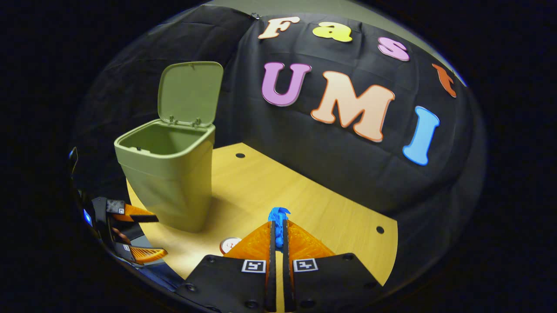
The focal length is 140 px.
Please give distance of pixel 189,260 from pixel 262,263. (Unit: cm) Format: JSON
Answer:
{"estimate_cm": 33.6}
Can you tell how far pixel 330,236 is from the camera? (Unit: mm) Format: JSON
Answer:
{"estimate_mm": 418}
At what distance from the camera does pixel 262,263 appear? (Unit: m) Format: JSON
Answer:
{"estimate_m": 0.063}
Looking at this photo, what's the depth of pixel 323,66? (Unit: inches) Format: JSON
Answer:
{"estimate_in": 18.8}
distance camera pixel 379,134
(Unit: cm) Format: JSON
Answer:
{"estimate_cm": 46.6}
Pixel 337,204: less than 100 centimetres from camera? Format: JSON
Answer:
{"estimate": true}
